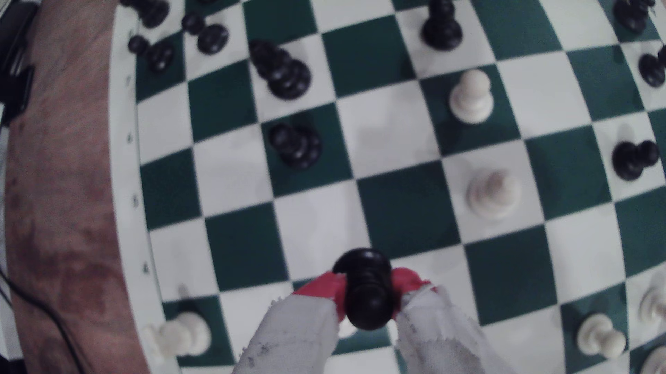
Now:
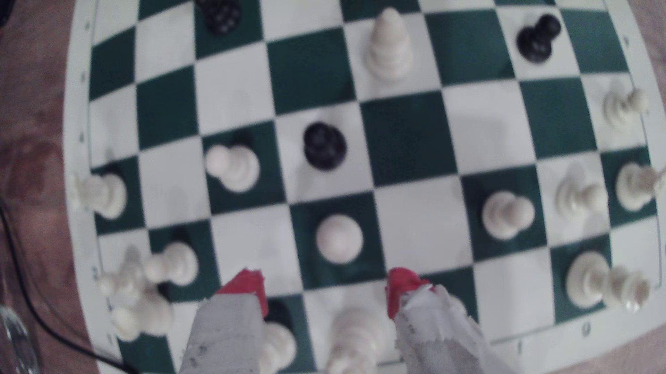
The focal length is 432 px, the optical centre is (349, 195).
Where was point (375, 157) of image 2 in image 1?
[480, 300]
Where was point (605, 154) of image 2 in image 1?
out of view
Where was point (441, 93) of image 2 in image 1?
[544, 226]
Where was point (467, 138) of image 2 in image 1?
[567, 270]
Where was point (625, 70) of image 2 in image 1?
out of view
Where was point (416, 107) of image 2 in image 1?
[520, 244]
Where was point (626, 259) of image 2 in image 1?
out of view
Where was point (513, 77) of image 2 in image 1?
[609, 197]
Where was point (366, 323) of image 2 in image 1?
out of view
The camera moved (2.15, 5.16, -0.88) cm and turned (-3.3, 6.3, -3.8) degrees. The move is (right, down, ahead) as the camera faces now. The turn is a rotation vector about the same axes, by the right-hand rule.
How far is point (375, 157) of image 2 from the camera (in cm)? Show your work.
Same point in image 1: (480, 300)
Lens distortion: too large to triangulate
Depth ≈ 17.8 cm
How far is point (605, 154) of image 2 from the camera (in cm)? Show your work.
Same point in image 1: out of view, so can't triangulate
Depth ≈ 16.8 cm
